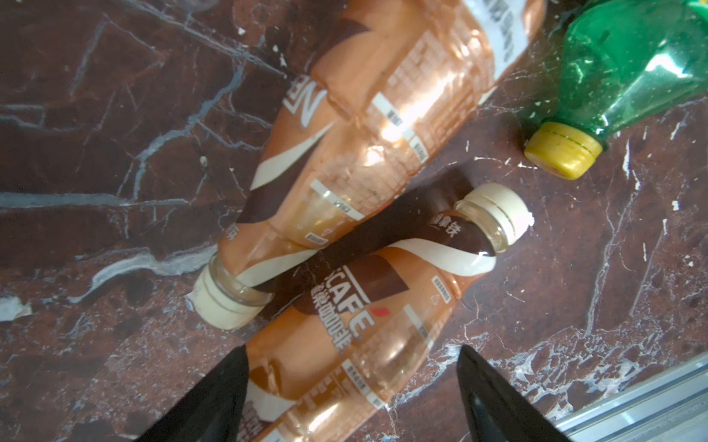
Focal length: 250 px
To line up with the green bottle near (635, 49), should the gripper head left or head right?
right
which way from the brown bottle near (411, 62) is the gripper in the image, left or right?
left
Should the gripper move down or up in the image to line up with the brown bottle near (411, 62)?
up
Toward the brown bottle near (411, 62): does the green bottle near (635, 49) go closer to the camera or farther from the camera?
closer
